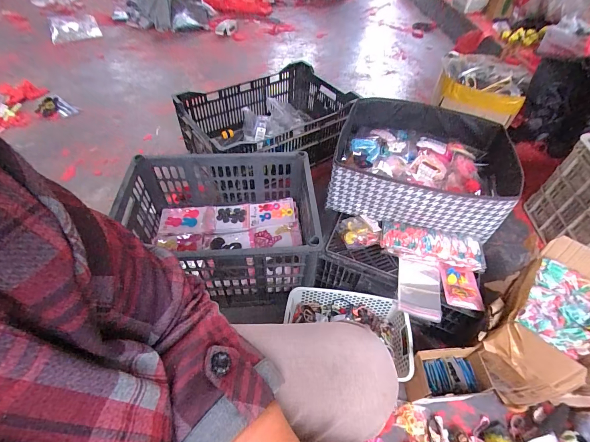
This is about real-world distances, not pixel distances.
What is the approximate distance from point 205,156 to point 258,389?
727 millimetres

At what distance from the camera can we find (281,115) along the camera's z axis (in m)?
1.292

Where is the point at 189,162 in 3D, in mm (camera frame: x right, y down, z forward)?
(-308, -171, 891)

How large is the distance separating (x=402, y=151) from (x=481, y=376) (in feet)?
1.852

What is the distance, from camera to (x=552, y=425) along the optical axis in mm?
686

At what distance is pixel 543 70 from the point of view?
3.692 ft

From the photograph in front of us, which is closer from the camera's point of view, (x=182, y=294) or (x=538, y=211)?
(x=182, y=294)

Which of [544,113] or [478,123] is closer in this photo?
[478,123]

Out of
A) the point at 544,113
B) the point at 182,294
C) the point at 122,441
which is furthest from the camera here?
the point at 544,113

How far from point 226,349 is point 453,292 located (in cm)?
58.2

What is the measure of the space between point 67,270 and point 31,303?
0.020m

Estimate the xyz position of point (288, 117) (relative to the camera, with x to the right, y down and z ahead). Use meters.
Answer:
(-0.027, -0.445, 1.312)

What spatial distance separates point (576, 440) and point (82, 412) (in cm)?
93.3

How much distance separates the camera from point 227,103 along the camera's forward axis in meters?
1.348

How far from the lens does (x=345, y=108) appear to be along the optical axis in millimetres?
1156

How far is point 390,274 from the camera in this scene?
72.4cm

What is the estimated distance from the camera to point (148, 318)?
9.93 inches

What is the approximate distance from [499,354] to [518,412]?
0.726 feet

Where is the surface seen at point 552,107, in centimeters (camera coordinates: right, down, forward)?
(99.2, -43.5, 116.9)

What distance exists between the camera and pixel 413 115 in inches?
35.11

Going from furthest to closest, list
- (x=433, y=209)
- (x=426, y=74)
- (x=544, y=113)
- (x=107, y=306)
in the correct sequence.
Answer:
1. (x=426, y=74)
2. (x=544, y=113)
3. (x=433, y=209)
4. (x=107, y=306)

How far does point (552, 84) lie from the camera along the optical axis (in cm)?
113.3

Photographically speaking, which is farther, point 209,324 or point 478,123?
point 478,123
